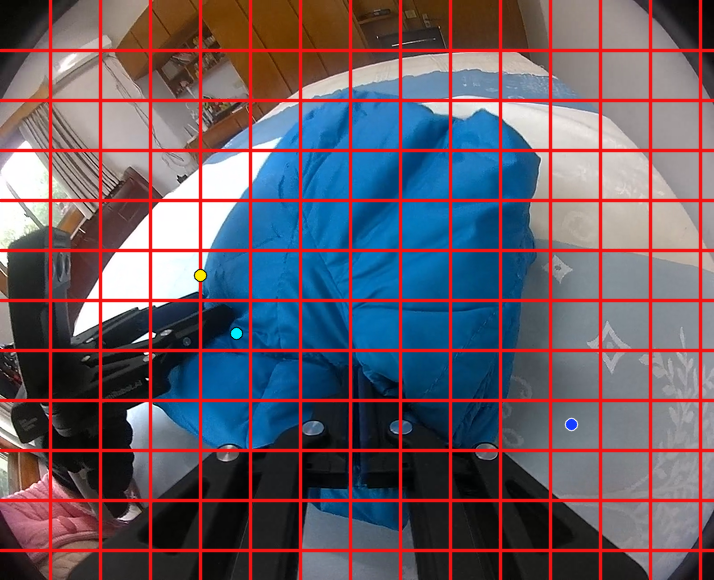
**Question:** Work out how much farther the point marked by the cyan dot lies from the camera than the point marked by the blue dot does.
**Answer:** Approx. 2.1 inches.

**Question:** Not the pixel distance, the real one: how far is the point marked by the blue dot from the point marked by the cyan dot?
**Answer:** Approx. 7.3 inches.

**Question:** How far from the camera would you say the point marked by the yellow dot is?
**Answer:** Approx. 12.0 inches.

